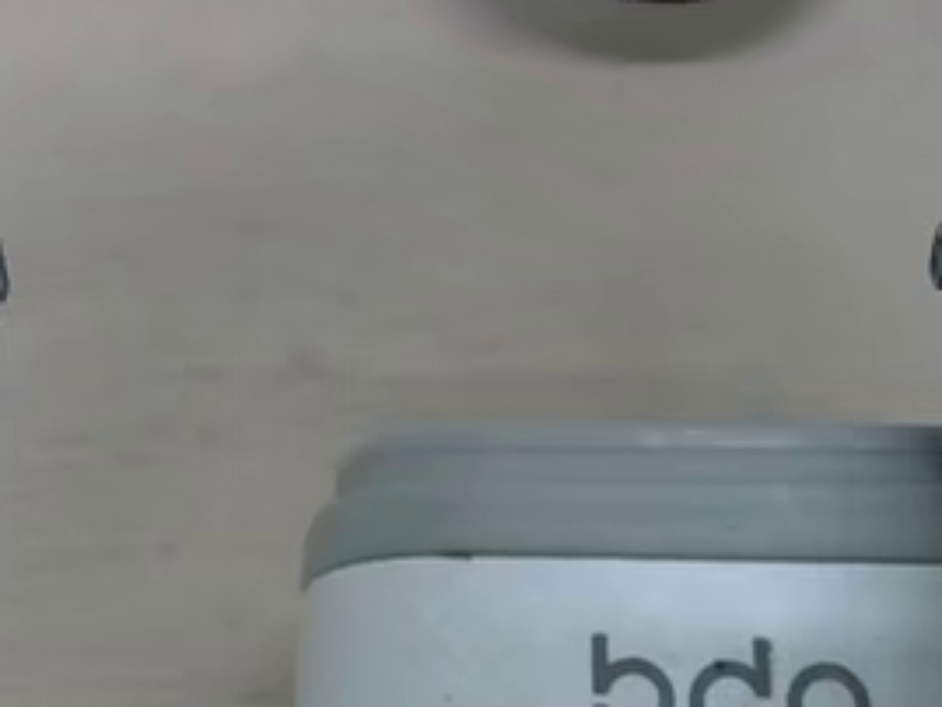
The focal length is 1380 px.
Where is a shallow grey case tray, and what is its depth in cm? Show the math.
Location: (698, 495)
Edge pixels: (661, 427), (665, 556)
Span in pixels = √((665 - 661)² + (556 - 427)²) = 129 px
Physical span ≈ 1.0 cm
Depth = focal length × physical span / span in pixels = 1380 × 1.0 / 129 = 10.7 cm
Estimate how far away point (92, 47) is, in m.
0.188
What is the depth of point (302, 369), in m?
0.157
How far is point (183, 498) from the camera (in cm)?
14.6
